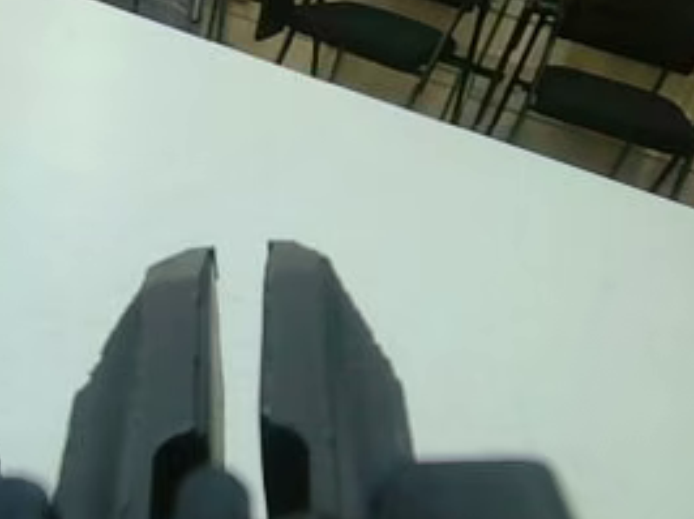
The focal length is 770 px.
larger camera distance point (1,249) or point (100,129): point (100,129)
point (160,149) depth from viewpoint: 48.1 cm
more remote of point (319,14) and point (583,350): point (319,14)
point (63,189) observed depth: 39.9 cm
